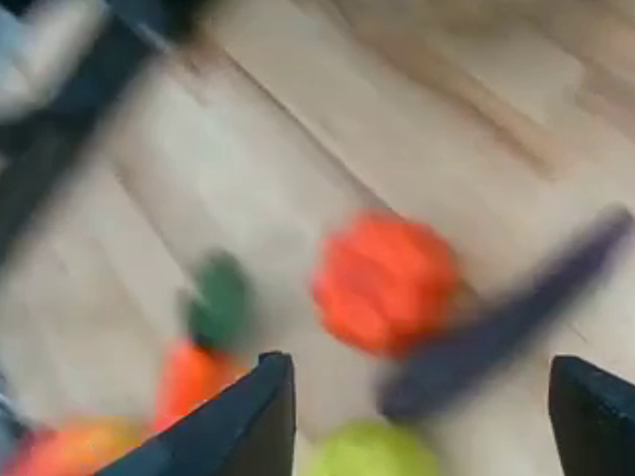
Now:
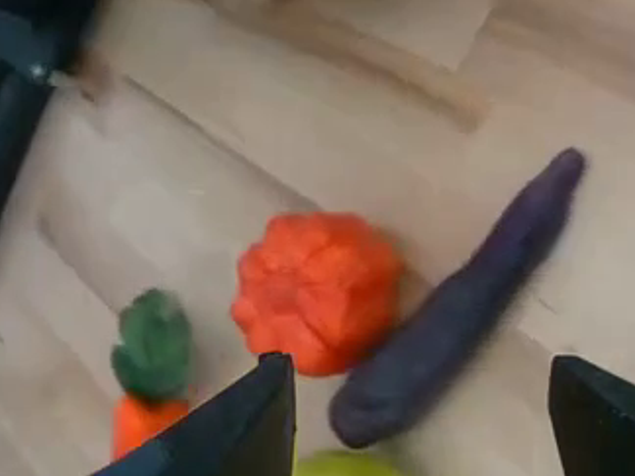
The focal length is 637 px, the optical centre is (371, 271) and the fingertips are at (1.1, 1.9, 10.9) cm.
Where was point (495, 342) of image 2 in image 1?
[525, 354]
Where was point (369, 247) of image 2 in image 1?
[436, 254]
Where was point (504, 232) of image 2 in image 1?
[553, 266]
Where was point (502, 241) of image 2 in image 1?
[550, 273]
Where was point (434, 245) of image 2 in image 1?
[490, 264]
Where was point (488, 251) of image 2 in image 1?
[536, 278]
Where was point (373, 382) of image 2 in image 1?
[417, 368]
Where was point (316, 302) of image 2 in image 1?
[386, 291]
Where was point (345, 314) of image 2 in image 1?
[409, 305]
